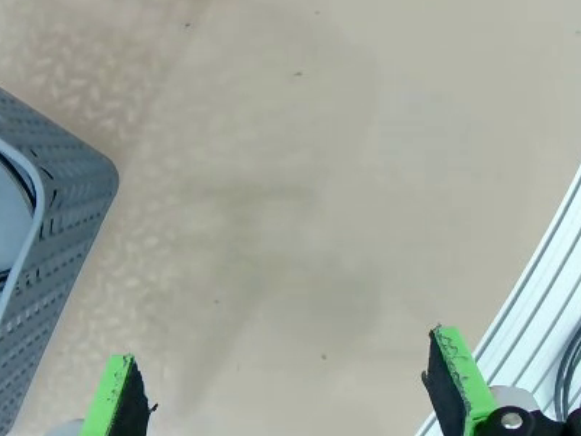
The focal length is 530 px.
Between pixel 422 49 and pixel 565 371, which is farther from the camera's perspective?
pixel 565 371

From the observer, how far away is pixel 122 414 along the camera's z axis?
0.109 metres

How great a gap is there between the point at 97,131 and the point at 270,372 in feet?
0.695

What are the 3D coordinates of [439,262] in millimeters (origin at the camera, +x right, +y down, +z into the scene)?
(103, 32, 352)

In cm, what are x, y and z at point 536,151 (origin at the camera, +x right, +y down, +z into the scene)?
(17.2, -4.5, 33.7)

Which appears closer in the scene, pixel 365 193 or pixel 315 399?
pixel 365 193

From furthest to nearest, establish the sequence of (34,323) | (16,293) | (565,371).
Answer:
(565,371) → (34,323) → (16,293)

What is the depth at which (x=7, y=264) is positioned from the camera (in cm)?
36.2

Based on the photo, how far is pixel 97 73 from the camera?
34.0 centimetres

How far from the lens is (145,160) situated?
0.349 metres

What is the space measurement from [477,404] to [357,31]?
27.9cm

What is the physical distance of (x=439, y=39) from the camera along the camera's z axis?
1.073 ft

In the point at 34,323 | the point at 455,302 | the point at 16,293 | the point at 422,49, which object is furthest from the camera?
the point at 455,302

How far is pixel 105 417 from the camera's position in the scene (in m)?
0.103

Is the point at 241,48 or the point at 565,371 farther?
the point at 565,371

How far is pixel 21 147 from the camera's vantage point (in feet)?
0.767

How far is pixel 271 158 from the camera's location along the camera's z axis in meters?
0.345

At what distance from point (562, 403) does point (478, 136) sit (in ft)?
1.170

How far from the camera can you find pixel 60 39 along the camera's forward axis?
1.105ft

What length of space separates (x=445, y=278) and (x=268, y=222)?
5.07 inches

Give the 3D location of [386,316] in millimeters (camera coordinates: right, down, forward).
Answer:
(67, 69, 360)

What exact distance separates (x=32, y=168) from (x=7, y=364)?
14.8cm

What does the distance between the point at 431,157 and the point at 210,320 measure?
0.623ft
